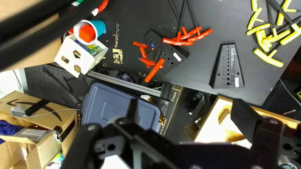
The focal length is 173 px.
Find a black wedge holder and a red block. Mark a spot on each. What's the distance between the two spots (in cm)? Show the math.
Black wedge holder: at (227, 66), depth ~ 74.0 cm
Red block: at (86, 32), depth ~ 67.5 cm
Gap across the image ~ 59.0 cm
Depth gap = 74.0 - 67.5 = 6.5 cm
Straight-line distance = sqrt(gap across the image**2 + depth gap**2) = sqrt(59.0**2 + 6.5**2) = 59.4 cm
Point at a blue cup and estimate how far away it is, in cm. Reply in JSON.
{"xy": [99, 26], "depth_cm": 72.6}
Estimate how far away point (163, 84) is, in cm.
93.1
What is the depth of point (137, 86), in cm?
85.9
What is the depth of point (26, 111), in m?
0.86
